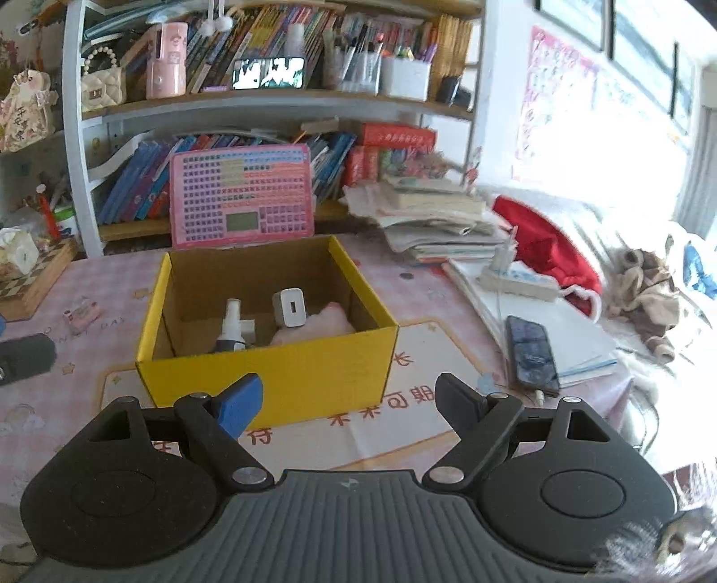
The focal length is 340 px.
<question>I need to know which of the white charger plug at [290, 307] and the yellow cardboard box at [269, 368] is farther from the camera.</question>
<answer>the white charger plug</answer>
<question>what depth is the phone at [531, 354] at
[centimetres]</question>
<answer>43.0 cm</answer>
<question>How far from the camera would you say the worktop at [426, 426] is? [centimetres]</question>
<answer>35.1 cm</answer>
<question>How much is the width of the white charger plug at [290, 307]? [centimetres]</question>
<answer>3.9 cm</answer>
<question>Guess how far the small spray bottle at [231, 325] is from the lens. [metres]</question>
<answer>0.354 m</answer>
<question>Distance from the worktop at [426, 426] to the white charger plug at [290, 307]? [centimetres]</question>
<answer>20.6 cm</answer>
